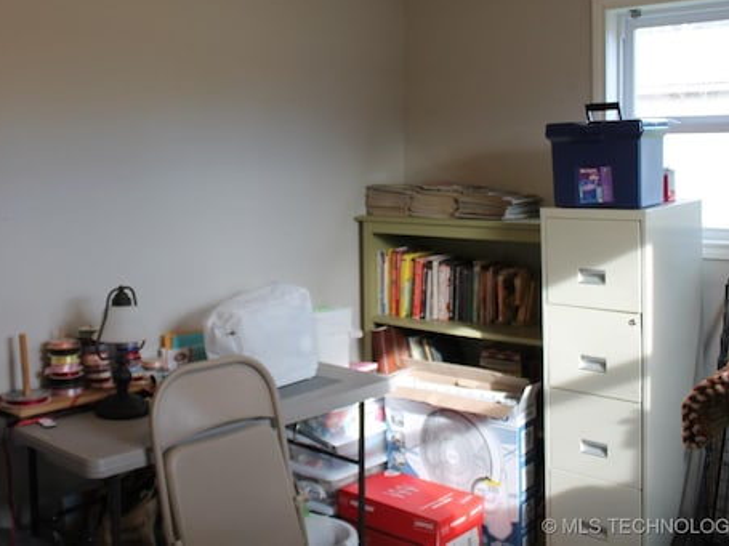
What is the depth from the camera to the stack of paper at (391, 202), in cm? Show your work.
Edges: (364, 200), (412, 200)
True size across the line of sight ~ 20.8 cm
Size in the image = 412 - 364 = 48 px
Focal length ~ 870 px
Distance from the camera = focal length * true size / size in the image = 870 * 20.8 / 48 = 377.0 cm
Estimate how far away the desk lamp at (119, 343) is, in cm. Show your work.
Edges: (122, 284), (122, 420)
True size across the line of sight ~ 39.7 cm
Size in the image = 420 - 284 = 136 px
Distance from the camera = focal length * true size / size in the image = 870 * 39.7 / 136 = 254.0 cm
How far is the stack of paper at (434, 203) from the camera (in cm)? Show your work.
Edges: (410, 204), (457, 205)
True size across the line of sight ~ 19.7 cm
Size in the image = sqrt((457 - 410)**2 + (205 - 204)**2) = 47 px
Distance from the camera = focal length * true size / size in the image = 870 * 19.7 / 47 = 364.7 cm
